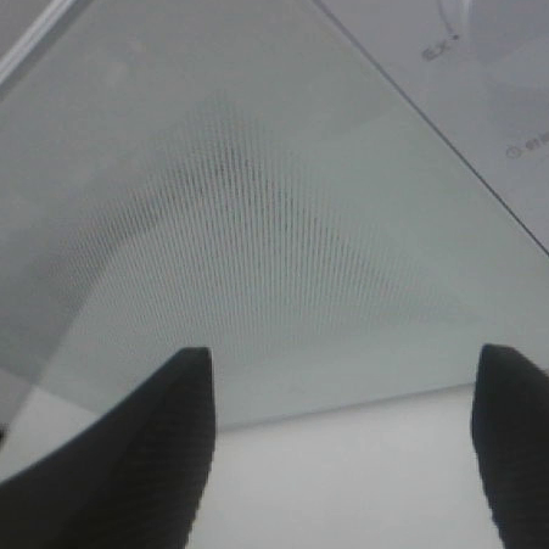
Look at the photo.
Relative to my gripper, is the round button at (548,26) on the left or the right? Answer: right
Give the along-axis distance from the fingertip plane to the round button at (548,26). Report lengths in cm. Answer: 3.6
